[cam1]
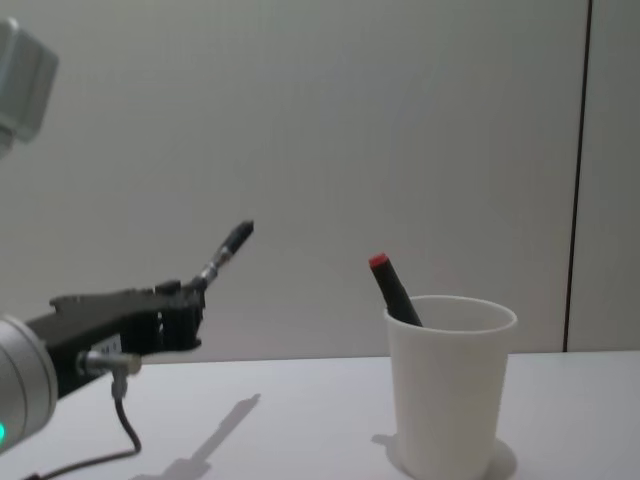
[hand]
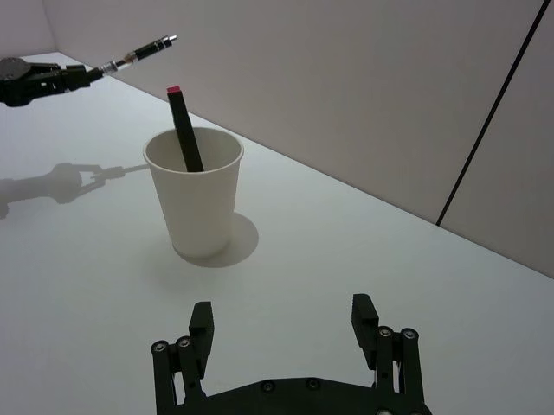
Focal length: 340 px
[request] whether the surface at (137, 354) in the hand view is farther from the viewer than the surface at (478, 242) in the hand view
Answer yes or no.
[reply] no
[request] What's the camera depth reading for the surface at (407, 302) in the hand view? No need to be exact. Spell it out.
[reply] thirty-five centimetres
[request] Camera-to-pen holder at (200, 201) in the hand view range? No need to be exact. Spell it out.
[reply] thirty-one centimetres
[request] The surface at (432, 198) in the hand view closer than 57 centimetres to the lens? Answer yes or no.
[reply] yes
